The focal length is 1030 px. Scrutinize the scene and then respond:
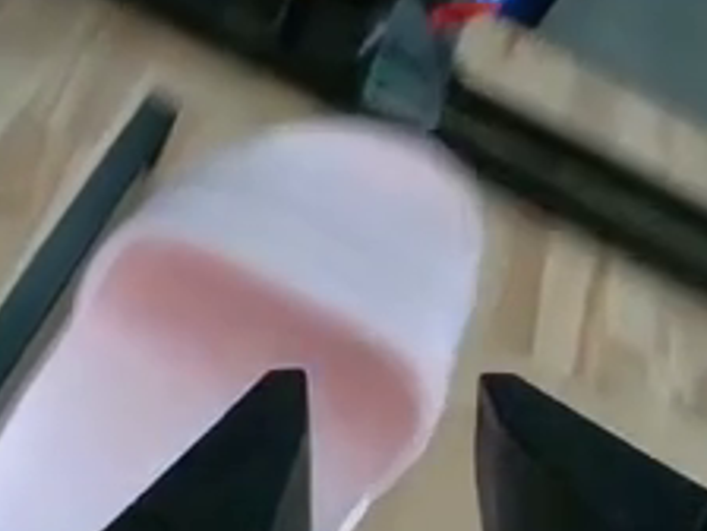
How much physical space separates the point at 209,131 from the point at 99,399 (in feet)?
1.157

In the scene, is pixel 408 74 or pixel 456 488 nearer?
pixel 456 488

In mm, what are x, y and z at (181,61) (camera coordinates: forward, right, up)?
(610, -104, 122)

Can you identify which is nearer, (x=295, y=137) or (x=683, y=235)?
(x=295, y=137)

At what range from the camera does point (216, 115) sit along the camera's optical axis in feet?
1.943

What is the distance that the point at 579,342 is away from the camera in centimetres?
59.7

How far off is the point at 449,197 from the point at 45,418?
150mm

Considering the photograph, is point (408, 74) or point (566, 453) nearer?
point (566, 453)

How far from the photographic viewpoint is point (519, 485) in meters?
0.088

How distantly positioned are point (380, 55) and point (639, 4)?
2445mm

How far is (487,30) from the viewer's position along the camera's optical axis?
0.765m

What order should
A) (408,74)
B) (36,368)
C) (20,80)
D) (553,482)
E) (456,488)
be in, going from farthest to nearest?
(408,74)
(20,80)
(456,488)
(36,368)
(553,482)

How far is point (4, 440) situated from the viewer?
0.232 meters

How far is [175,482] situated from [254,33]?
57.2 centimetres

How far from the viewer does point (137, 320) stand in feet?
0.855

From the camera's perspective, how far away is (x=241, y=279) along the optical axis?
0.254 metres

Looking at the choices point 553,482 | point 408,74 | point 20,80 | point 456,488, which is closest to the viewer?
point 553,482

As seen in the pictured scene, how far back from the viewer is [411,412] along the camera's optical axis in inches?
10.15

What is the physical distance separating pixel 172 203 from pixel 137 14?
394 millimetres

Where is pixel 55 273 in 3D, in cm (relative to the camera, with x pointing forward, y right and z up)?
(26.5, -7.8, -0.2)

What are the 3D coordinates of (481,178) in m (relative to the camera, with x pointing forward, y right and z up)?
(0.652, 0.080, 0.055)

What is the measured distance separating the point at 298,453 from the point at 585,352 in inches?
20.70

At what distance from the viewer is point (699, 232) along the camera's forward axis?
696 millimetres
